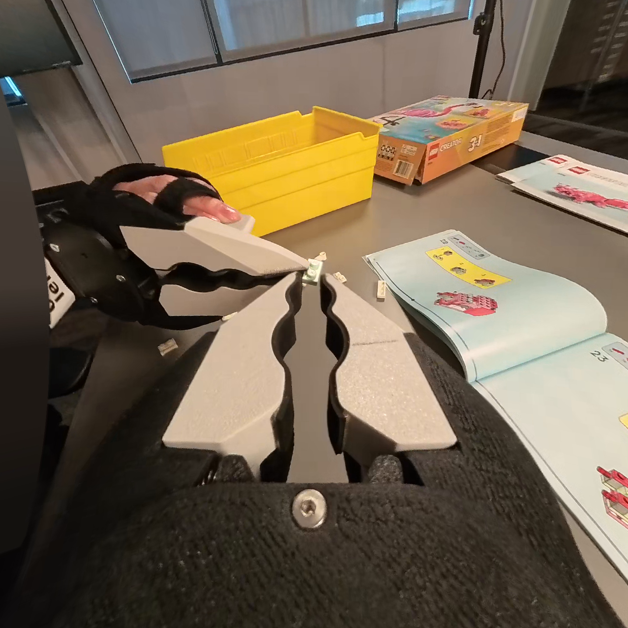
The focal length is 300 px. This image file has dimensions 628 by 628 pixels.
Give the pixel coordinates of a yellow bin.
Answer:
(283, 163)

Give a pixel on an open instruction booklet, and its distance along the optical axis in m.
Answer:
(494, 312), 0.241 m

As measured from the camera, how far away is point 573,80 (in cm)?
266.3

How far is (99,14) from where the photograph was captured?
192.8 centimetres

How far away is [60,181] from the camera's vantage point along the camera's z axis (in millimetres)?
2387

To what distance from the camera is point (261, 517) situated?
0.050 metres

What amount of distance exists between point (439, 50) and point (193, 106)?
91.03 inches

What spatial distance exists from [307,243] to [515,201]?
0.943 feet

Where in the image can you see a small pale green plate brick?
(312, 272)

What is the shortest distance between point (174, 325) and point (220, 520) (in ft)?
0.561

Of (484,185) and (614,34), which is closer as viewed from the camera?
(484,185)

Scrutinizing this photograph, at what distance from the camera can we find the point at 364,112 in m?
2.809

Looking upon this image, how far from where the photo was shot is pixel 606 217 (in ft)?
1.117

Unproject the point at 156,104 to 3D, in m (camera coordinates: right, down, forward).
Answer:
(-1.267, -1.696, 2.306)

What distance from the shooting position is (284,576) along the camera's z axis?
0.044 m

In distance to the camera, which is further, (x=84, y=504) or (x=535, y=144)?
(x=535, y=144)

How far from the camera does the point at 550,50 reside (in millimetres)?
2550

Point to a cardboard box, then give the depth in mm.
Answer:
(452, 136), 441 mm

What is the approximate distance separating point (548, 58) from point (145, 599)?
4.071m

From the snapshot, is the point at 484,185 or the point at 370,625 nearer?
the point at 370,625

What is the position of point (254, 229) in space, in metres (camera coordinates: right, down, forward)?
(-0.084, -0.120, 0.408)

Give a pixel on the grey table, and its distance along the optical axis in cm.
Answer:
[437,224], 38.5 cm
